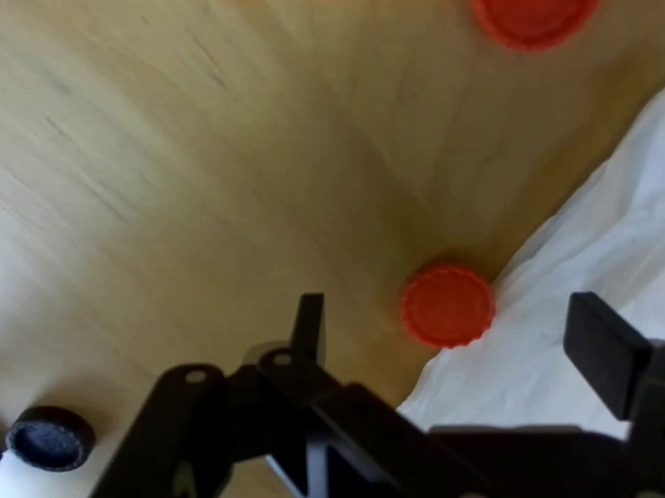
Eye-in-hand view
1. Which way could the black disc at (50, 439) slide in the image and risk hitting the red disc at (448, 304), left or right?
right
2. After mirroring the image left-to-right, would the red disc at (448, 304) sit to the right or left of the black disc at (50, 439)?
left
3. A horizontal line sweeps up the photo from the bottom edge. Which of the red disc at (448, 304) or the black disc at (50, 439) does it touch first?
the black disc
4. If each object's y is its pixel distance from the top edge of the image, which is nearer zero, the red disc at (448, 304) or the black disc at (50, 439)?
the red disc
